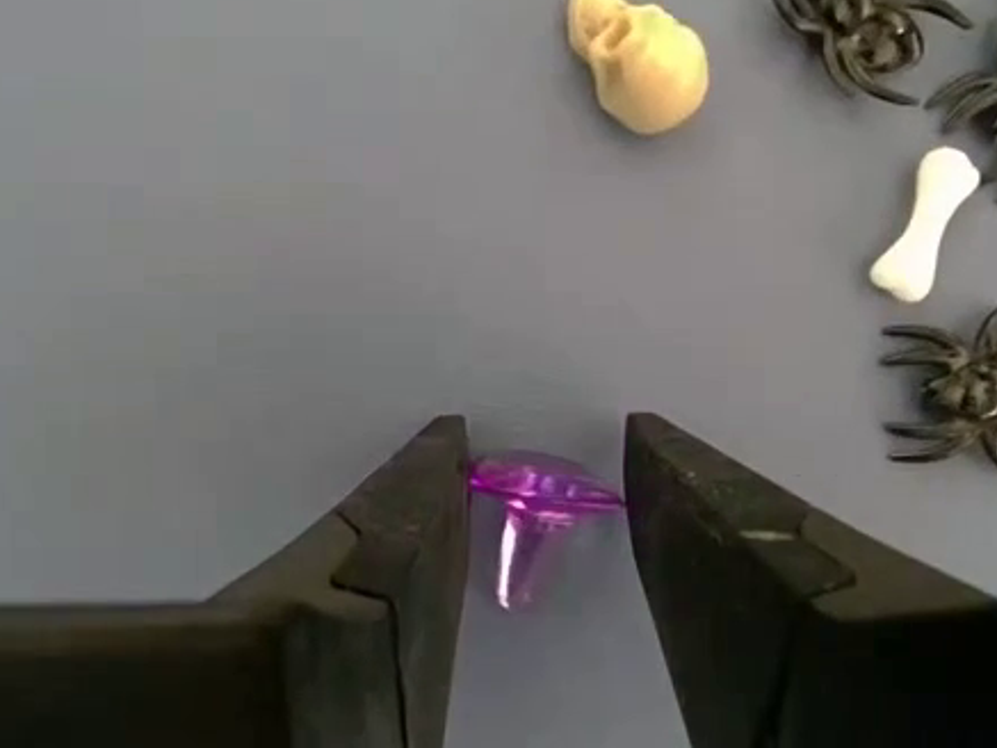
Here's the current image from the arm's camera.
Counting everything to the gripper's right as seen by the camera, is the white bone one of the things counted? Yes
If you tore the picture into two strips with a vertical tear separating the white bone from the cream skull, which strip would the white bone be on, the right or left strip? Right
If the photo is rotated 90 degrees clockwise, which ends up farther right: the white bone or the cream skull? The cream skull
